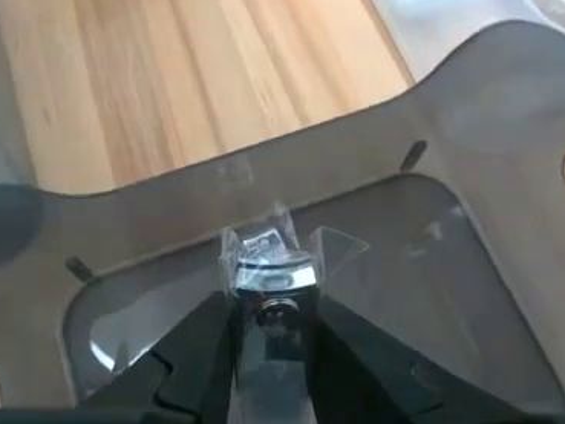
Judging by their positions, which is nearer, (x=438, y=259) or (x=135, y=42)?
(x=438, y=259)

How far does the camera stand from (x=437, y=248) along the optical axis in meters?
0.220

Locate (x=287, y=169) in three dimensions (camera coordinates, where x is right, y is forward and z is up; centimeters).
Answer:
(0.1, 18.8, 1.6)

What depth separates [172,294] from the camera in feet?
0.641

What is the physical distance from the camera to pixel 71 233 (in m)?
0.162

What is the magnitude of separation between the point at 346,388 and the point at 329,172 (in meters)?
0.129

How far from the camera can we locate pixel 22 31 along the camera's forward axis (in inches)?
9.60

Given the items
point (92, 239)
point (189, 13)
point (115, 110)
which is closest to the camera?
point (92, 239)

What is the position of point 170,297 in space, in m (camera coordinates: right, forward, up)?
(-0.045, 0.195, -0.035)

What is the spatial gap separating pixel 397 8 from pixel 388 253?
0.126 meters

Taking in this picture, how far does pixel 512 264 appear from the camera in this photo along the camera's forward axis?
0.648ft

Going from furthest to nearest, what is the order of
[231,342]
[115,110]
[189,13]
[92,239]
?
[189,13]
[115,110]
[92,239]
[231,342]

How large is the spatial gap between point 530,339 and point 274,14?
192 millimetres

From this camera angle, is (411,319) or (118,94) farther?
(118,94)

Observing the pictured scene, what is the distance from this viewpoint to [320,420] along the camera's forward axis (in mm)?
95

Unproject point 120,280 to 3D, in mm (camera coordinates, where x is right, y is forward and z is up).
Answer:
(-66, 195, -28)

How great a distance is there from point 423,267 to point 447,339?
3.1 cm

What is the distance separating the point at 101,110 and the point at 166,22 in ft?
0.195

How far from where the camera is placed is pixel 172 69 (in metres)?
0.244

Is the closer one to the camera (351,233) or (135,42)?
(351,233)

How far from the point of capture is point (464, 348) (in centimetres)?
21.0

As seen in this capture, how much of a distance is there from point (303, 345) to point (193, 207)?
9.8cm

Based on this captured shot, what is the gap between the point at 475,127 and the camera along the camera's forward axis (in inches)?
7.26
